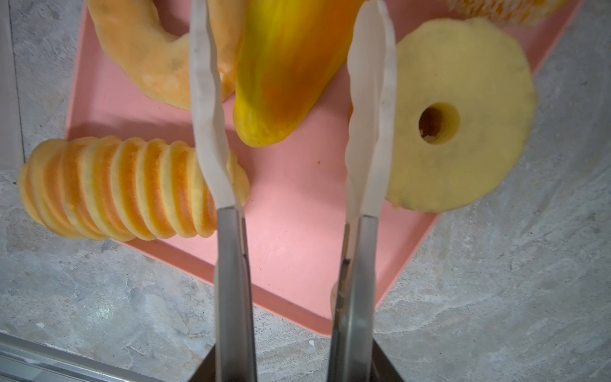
Which one is more in the foreground, pixel <444, 57> or pixel <227, 319>? Pixel <227, 319>, I think.
Estimate the camera's range to pixel <131, 234>. (in centimeters) Depth: 15.3 cm.
Which of these is closer to the viewer: pixel <536, 284> or pixel <140, 66>? It looks like pixel <140, 66> is nearer.
Depth reading at pixel <236, 243>? (in centimeters) I'd estimate 6.9 cm.
Quick one: depth of pixel <468, 296>? (in centimeters) The depth is 19.0 cm.
I want to know how far pixel <444, 57> is from pixel <140, 66>. (in centimeters) Somewhere around 16.6 cm.
